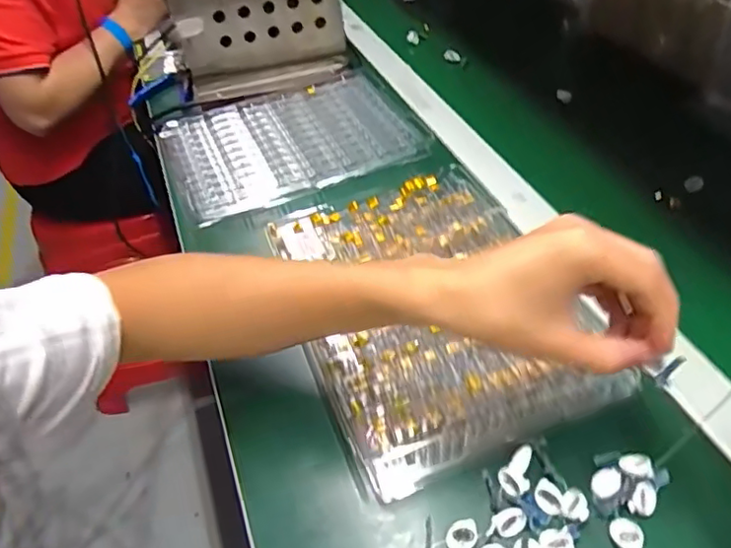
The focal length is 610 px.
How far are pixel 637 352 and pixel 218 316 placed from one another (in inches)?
9.92

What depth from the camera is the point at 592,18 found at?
0.830 meters

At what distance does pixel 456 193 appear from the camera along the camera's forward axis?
1.878ft

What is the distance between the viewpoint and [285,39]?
2.707 feet

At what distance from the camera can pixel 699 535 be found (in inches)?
14.00

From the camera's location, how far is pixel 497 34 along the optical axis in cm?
130.7

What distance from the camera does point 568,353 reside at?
33.3 centimetres

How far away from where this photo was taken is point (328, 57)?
836mm

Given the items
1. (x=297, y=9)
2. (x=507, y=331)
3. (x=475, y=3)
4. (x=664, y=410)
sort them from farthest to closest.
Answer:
(x=475, y=3), (x=297, y=9), (x=664, y=410), (x=507, y=331)

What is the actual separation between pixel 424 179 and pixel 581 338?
288mm

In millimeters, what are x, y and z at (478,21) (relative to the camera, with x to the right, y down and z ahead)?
(237, -528, 1271)

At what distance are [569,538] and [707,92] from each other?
57.5 centimetres

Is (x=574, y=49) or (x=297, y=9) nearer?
(x=297, y=9)

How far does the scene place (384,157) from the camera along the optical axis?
0.645 m

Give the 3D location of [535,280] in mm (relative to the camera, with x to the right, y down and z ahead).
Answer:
(89, 3, 318)

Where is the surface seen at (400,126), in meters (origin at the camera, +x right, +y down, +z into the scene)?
(0.039, -0.167, 0.690)

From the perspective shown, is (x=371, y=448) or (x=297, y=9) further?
(x=297, y=9)

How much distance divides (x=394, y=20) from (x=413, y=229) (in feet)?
2.224

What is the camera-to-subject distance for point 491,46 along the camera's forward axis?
52.31 inches

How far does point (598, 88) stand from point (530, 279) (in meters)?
0.687

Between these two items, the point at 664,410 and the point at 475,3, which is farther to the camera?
the point at 475,3

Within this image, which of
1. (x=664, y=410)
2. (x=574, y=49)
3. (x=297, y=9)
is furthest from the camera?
(x=574, y=49)

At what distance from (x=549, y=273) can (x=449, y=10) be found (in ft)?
3.476
